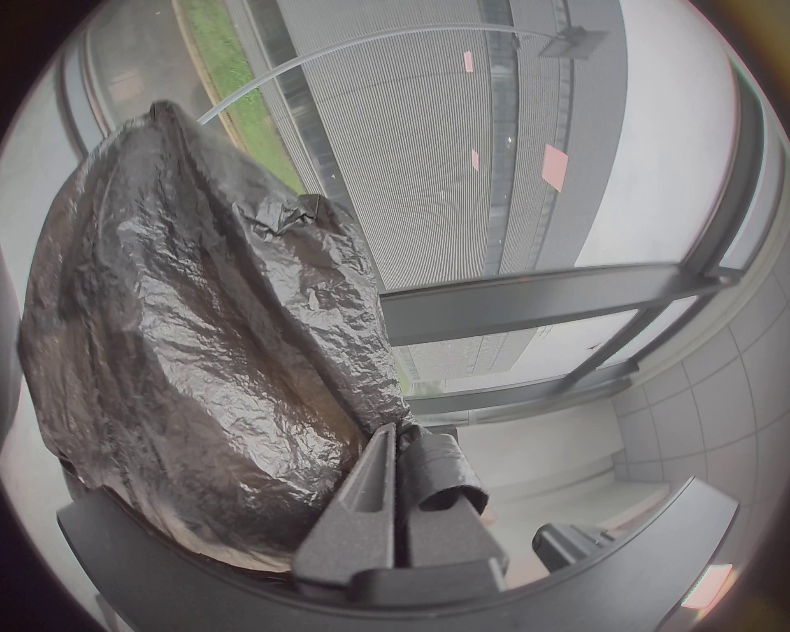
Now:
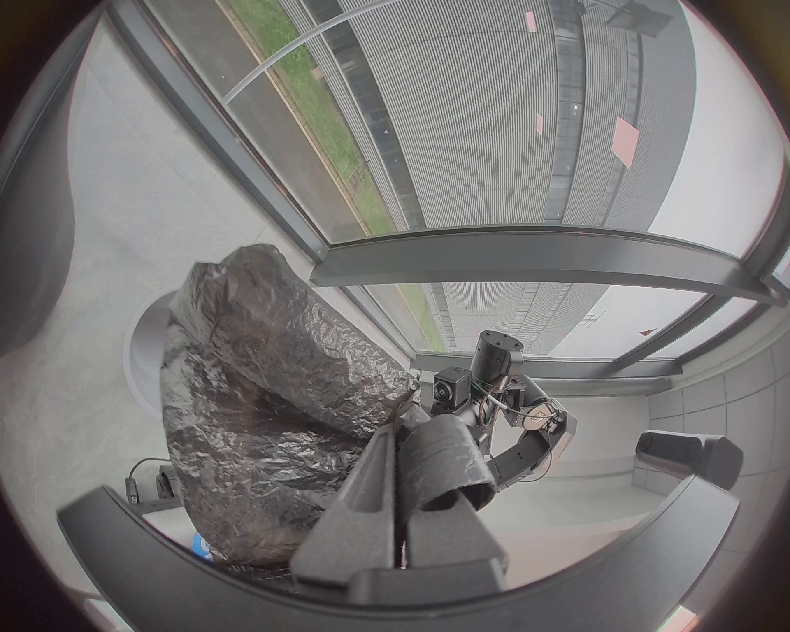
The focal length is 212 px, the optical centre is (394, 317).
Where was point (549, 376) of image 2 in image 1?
[507, 402]
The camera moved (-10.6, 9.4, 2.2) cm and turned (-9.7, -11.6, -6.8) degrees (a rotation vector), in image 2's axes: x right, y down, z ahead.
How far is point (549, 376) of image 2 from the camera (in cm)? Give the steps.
Match in image 1: (507, 402)
Lens distortion: too large to triangulate
Depth: about 143.7 cm
